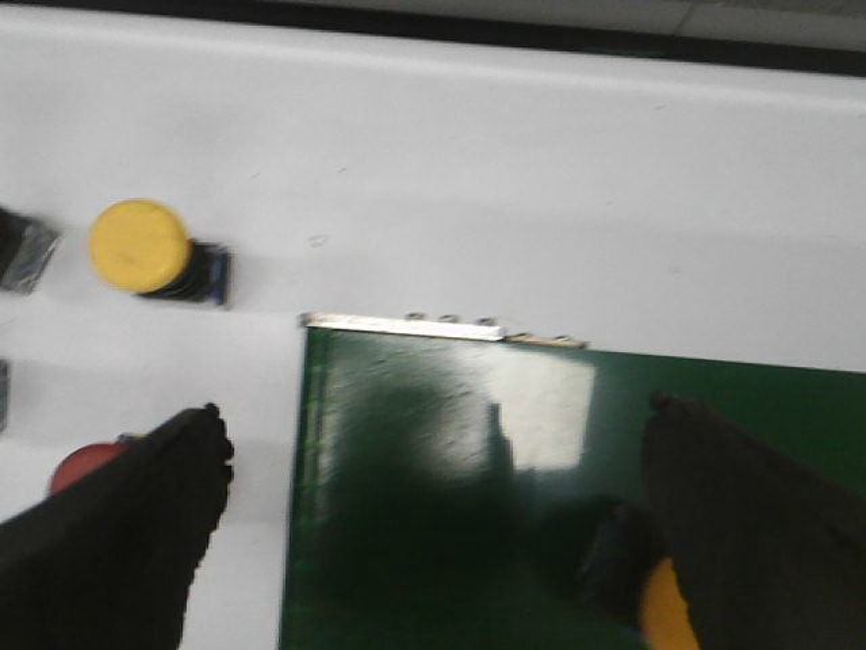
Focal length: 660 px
<question>Measured side to side, is the yellow button at pixel (140, 240) larger than 15 mm?</question>
<answer>yes</answer>
<question>How far does the yellow button at pixel (140, 240) lie from the point of view of this shot?</question>
<answer>roughly 255 mm</answer>
